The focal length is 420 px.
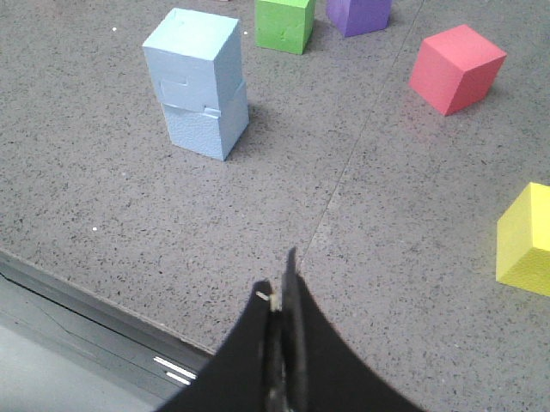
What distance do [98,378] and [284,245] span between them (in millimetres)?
939

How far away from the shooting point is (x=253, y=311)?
3.70 inches

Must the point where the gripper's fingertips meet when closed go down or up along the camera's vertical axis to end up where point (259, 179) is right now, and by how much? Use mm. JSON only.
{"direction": "up", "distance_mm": 48}

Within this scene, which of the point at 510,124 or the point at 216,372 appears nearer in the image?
the point at 216,372

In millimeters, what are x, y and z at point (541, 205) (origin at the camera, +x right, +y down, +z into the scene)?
(204, 7, 324)

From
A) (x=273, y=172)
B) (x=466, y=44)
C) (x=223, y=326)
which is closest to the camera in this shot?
(x=223, y=326)

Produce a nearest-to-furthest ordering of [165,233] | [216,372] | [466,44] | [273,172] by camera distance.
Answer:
[216,372] → [165,233] → [273,172] → [466,44]

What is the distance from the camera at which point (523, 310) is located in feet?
1.103

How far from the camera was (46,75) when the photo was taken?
49.4 cm

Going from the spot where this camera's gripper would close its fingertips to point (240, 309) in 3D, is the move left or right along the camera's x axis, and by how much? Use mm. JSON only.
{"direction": "left", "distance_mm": 28}

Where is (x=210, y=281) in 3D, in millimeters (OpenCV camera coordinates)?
(-51, 70, 346)

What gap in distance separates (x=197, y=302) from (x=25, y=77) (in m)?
0.351

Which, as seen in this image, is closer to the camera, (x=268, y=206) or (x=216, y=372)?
(x=216, y=372)

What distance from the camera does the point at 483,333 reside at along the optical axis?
1.066 feet

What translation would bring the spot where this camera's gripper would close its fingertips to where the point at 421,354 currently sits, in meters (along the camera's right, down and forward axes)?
(0.107, 0.085, 0.198)

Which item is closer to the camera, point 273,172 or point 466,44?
point 273,172

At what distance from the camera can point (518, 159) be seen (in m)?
0.431

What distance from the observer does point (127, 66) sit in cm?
50.6

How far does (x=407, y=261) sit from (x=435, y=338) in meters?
0.065

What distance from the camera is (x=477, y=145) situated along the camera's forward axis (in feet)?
1.446

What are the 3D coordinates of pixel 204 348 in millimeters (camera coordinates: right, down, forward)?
(-50, 113, 315)

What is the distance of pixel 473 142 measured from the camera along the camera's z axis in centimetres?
44.2

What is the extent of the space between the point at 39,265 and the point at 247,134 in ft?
0.741

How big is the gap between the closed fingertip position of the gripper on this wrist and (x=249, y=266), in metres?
0.241

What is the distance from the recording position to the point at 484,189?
1.334ft

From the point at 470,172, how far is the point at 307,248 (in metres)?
0.186

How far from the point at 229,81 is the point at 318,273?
18.1cm
